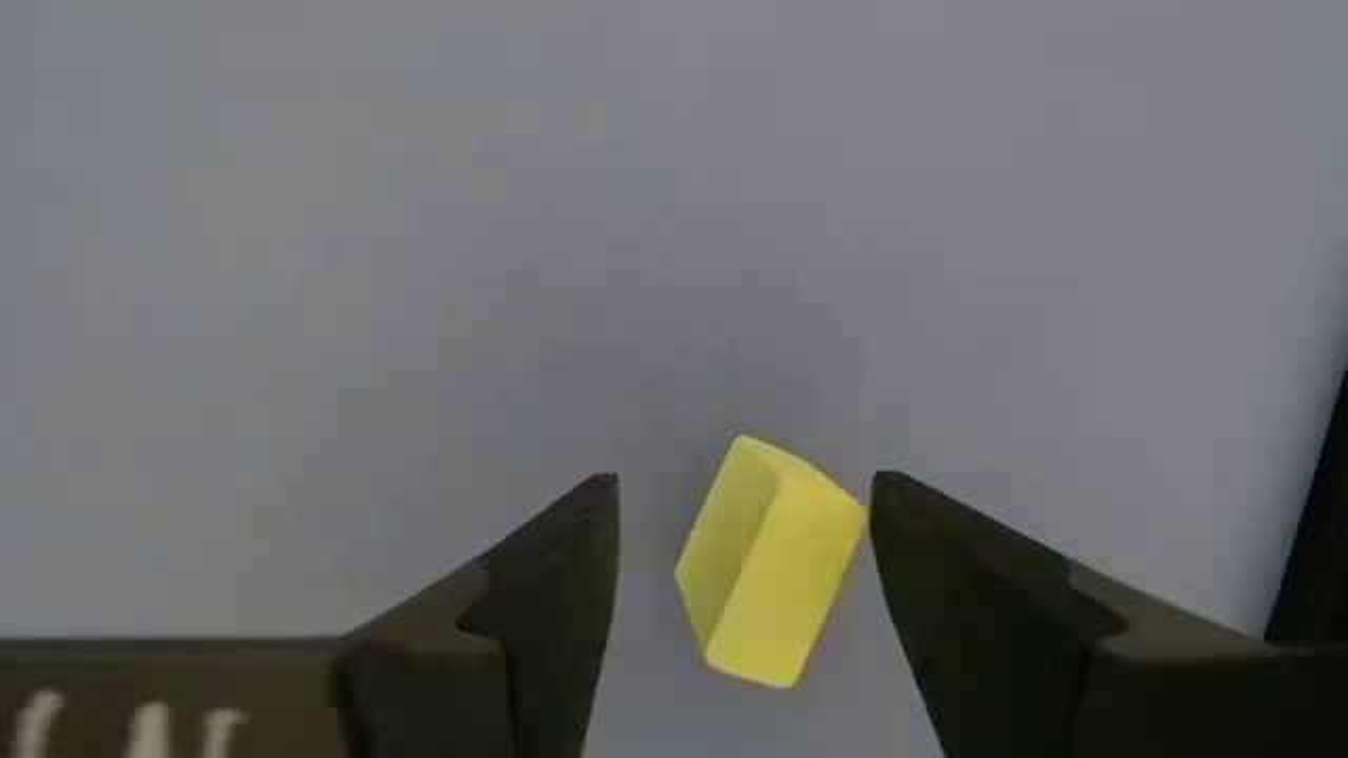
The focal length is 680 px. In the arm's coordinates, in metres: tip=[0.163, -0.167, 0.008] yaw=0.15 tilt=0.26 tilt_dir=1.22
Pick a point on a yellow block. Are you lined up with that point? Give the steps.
Yellow block: pixel (767, 556)
Going straight down, the gripper lands at: (742, 498)
Error right in the image: about 0.001 m
Error up in the image: about -0.003 m
Image right, in the arm's axes = (cos(yaw), sin(yaw)) = (cos(0.15), sin(0.15)) = (0.989, 0.149)
Image up, in the arm's axes = (-sin(yaw), cos(yaw)) = (-0.149, 0.989)
Move = error right * image right + error up * image up = 0.001 * (0.989, 0.149) + (-0.003) * (-0.149, 0.989) = (0.001, -0.003) m
Goal = tip + move = (0.163, -0.167) + (0.001, -0.003) = (0.164, -0.170) m
Distance to move = sqrt(0.001^2 + (-0.003)^2) = 0.003 m
Lined up (within 0.02 m)? 0.003 < 0.02, so yes
